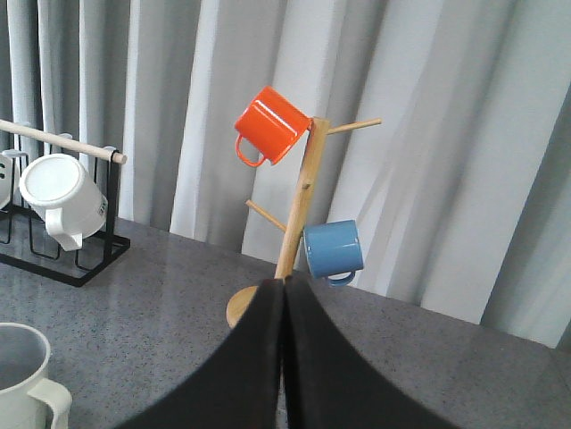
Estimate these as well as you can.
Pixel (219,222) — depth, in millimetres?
Maybe 796 mm.
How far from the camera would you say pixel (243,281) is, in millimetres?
About 697 mm.
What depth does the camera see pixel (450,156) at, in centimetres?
Roughly 65.5 cm from the viewpoint.
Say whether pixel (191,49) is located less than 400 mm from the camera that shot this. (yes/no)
no
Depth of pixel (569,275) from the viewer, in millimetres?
Close to 651 mm.
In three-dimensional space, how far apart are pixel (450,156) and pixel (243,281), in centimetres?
approx 36.9 cm
